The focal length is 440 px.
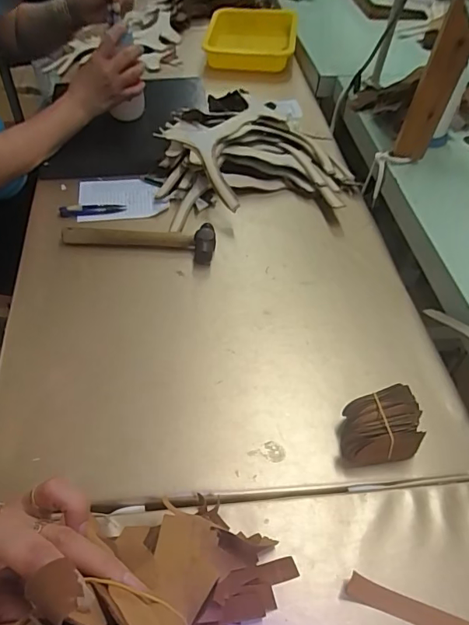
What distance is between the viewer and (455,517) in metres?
0.397

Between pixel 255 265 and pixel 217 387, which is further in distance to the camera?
pixel 255 265

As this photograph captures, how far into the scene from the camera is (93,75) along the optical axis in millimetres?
743

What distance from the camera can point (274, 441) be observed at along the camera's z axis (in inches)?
17.48

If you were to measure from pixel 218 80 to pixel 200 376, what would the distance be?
0.710 metres

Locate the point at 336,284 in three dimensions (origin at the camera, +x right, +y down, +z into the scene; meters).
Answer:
(0.131, -0.026, 0.614)

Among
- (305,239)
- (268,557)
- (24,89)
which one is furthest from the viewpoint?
(24,89)

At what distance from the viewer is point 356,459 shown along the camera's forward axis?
0.426 metres

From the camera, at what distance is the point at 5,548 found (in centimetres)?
13.9

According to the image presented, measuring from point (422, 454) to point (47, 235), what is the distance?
564 millimetres

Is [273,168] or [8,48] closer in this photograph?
[273,168]

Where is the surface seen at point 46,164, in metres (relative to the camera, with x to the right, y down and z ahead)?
(-0.301, -0.222, 0.731)

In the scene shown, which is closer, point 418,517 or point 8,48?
point 418,517

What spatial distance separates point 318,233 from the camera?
0.687 meters

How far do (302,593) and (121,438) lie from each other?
22.8 centimetres

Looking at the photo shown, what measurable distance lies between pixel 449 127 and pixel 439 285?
33.4 centimetres

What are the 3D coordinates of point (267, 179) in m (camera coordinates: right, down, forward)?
(0.047, -0.194, 0.755)

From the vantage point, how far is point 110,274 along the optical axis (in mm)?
608

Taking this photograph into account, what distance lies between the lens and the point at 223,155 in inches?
28.74

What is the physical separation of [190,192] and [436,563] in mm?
585

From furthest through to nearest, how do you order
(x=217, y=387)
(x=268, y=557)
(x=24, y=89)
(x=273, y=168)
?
(x=24, y=89)
(x=273, y=168)
(x=217, y=387)
(x=268, y=557)

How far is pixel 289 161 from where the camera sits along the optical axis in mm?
762

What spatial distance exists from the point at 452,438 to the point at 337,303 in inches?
8.44
